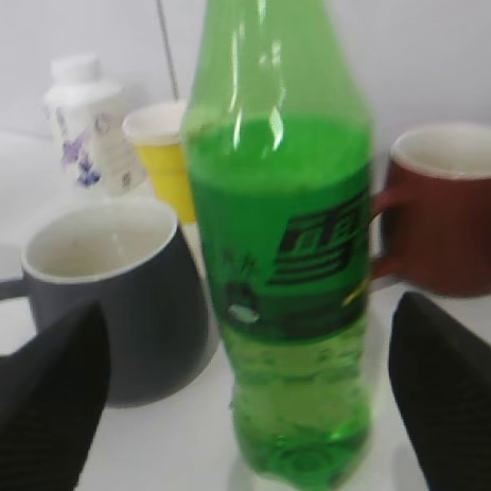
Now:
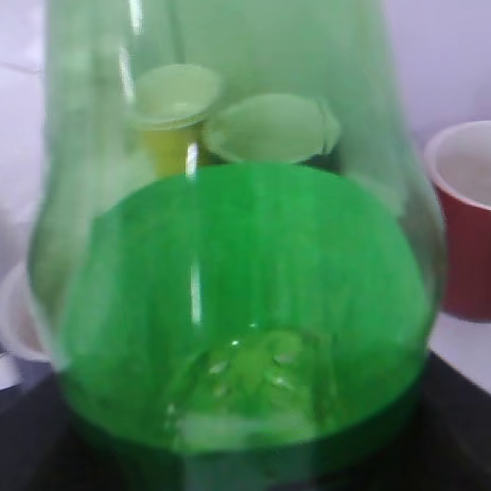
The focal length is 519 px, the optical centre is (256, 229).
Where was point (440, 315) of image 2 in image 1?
hidden
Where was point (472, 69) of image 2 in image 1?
[430, 87]
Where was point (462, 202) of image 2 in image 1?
[427, 176]
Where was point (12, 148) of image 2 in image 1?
[22, 191]
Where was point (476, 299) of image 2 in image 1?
[451, 272]
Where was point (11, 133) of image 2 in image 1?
[22, 179]
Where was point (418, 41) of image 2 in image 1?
[383, 68]
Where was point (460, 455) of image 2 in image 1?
on the gripper
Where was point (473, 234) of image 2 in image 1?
[440, 203]
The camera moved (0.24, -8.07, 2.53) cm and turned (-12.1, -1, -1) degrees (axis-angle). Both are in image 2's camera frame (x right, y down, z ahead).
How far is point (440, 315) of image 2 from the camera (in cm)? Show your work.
Match in image 1: hidden, so can't triangulate
Depth by eye ≈ 33.0 cm
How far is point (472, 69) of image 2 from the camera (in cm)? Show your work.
Match in image 1: (430, 87)
Lens distortion: small
Without the rotation = (430, 87) rotated by (12.1, 1, 1) degrees = (459, -38)
Parallax in y = -38 - 69 = -107 px
Pixels from centre = -38 - 229 = -267 px
Depth = (focal length × move down - pixels from centre × move ahead) / parallax = (519 × (-8.07) - (-267) × 2.53) / (-107) = (-4188.33 - (-675.51)) / (-107) = -3512.82 / (-107) = 32.8 cm
